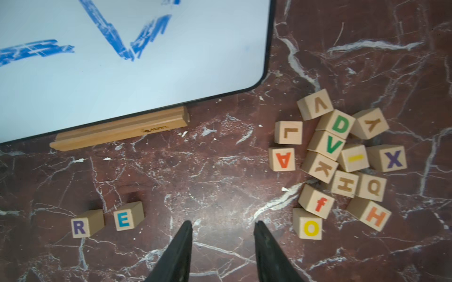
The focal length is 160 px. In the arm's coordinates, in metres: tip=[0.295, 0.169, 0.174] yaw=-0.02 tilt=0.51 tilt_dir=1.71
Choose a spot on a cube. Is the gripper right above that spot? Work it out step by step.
Cube: pixel (314, 105)
Spot straight below the gripper: (232, 175)
Offset right in the image ≈ 0.112 m
Offset up in the image ≈ 0.098 m
Image right, in the arm's axes = (cos(yaw), sin(yaw)) = (cos(-0.02), sin(-0.02)) = (1.000, -0.020)
Image up, in the arm's axes = (-sin(yaw), cos(yaw)) = (0.020, 1.000)
Move = offset right × image right + offset up × image up = 0.112 × (1.000, -0.020) + 0.098 × (0.020, 1.000) = (0.114, 0.096) m
New position = tip + move = (0.295, 0.169) + (0.114, 0.096) = (0.409, 0.265) m
Distance to move = √(0.114² + 0.096²) = 0.149 m
Lined up (within 0.02 m)? 0.149 ≥ 0.02, so no
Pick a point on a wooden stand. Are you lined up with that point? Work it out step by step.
Wooden stand: pixel (167, 119)
Spot straight below the gripper: (232, 175)
Offset right in the image ≈ -0.081 m
Offset up in the image ≈ 0.076 m
Image right, in the arm's axes = (cos(yaw), sin(yaw)) = (cos(-0.02), sin(-0.02)) = (1.000, -0.020)
Image up, in the arm's axes = (-sin(yaw), cos(yaw)) = (0.020, 1.000)
Move = offset right × image right + offset up × image up = -0.081 × (1.000, -0.020) + 0.076 × (0.020, 1.000) = (-0.079, 0.078) m
New position = tip + move = (0.295, 0.169) + (-0.079, 0.078) = (0.216, 0.247) m
Distance to move = √((-0.079)² + 0.078²) = 0.111 m
Lined up (within 0.02 m)? 0.111 ≥ 0.02, so no
